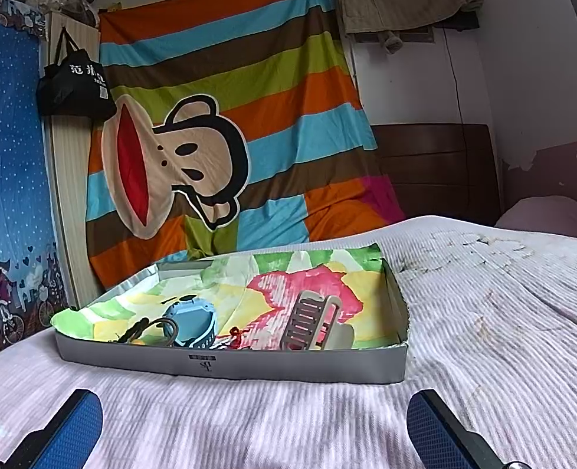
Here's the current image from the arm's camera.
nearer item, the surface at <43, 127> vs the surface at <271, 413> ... the surface at <271, 413>
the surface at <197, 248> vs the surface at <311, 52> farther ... the surface at <311, 52>
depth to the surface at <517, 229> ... 0.982 meters
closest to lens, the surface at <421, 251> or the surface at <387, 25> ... the surface at <421, 251>
